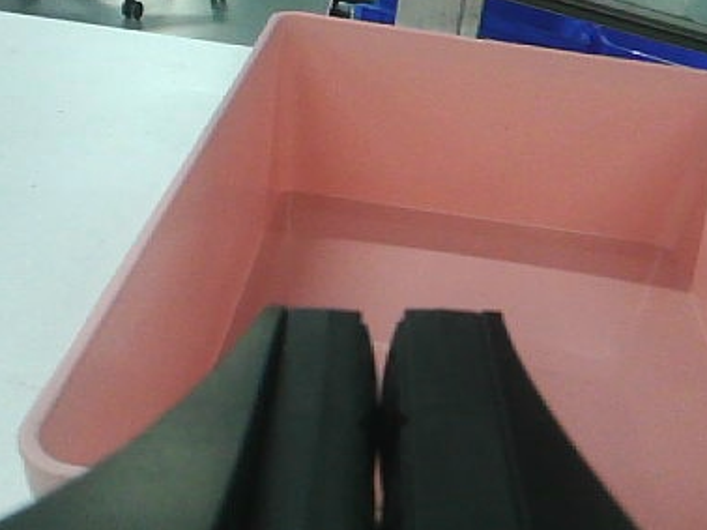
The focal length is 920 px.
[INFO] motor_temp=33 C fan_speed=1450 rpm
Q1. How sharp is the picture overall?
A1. Somewhat soft and grainy

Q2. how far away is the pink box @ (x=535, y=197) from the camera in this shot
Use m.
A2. Estimated at 0.496m.

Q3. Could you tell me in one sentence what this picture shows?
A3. An open, empty-looking pink plastic bin rests on a white surface, with part of a room visible behind it.

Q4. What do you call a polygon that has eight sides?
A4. A polygon with eight sides is called an octagon.

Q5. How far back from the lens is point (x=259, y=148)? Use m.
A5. 0.437m from the camera.

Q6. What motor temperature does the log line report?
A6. The log line reports a motor temperature of 33 C.

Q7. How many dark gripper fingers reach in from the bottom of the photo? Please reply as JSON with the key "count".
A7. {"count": 2}

